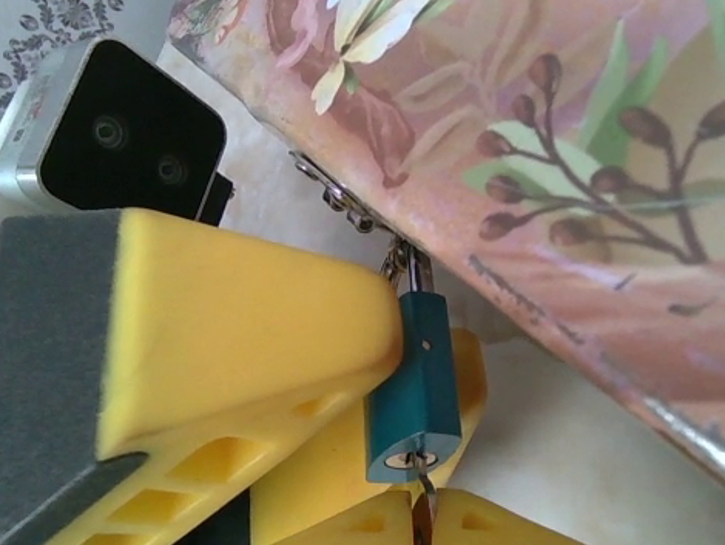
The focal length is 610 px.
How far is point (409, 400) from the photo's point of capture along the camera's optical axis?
0.291 ft

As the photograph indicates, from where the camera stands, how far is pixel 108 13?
2.052 ft

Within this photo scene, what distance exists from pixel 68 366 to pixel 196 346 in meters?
0.016

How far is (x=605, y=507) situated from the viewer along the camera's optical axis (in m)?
0.123

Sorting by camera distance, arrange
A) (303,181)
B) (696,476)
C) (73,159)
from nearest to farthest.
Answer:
(696,476) < (73,159) < (303,181)

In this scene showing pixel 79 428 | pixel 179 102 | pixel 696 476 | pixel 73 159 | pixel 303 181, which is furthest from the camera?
pixel 303 181

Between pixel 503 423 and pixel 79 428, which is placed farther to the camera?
pixel 503 423

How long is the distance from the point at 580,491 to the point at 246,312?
0.298 feet

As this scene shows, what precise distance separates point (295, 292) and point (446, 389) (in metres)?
0.027

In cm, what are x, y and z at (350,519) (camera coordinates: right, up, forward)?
(-0.1, -3.3, 7.9)

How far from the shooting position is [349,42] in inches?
3.80

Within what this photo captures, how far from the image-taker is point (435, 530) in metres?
0.075

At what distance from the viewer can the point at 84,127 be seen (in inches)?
5.68

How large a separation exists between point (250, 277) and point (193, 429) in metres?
0.021

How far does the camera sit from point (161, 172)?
0.160 m

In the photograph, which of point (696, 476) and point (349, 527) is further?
point (696, 476)

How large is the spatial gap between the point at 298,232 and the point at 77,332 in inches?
7.49

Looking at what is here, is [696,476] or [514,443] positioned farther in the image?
[514,443]

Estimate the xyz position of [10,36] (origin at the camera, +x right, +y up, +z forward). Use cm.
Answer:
(-32.3, 21.7, 58.8)

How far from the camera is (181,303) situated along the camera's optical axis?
0.076m

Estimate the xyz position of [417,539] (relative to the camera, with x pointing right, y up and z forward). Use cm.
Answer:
(0.7, -3.3, 7.4)

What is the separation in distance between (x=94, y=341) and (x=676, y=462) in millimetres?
107

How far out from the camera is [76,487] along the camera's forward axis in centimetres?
6.7
